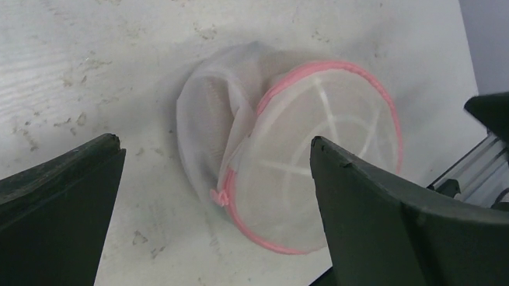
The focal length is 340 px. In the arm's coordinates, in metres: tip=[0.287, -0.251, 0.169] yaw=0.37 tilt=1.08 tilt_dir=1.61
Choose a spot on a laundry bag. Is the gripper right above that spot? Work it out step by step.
Laundry bag: at (267, 97)
Spot straight below the gripper: (123, 138)
Error right in the picture ≈ 0.067 m
Error up in the picture ≈ 0.029 m
Picture right, in the arm's axes = (cos(yaw), sin(yaw)) = (cos(0.37), sin(0.37)) = (0.932, 0.362)
Picture up, in the arm's axes = (-sin(yaw), cos(yaw)) = (-0.362, 0.932)
Move = error right × picture right + error up × picture up = 0.067 × (0.932, 0.362) + 0.029 × (-0.362, 0.932) = (0.052, 0.051) m
New position = tip + move = (0.287, -0.251) + (0.052, 0.051) = (0.339, -0.200) m
Length of the move = √(0.052² + 0.051²) = 0.073 m
Lined up (within 0.02 m)? 0.073 ≥ 0.02, so no
